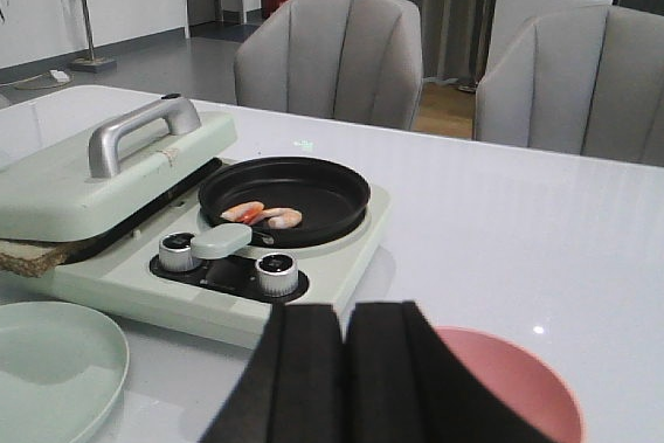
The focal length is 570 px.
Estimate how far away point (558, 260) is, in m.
0.606
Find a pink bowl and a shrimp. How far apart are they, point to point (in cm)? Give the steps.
Pink bowl: at (512, 373), depth: about 39.2 cm
Shrimp: at (247, 212), depth: about 51.7 cm
Difference across the image: about 22.5 cm
Depth difference = 51.7 - 39.2 = 12.5 cm
Straight-line distance = sqrt(difference across the image^2 + depth difference^2) = sqrt(22.5^2 + 12.5^2) = 25.7 cm
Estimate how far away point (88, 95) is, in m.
1.097
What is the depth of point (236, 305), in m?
0.420
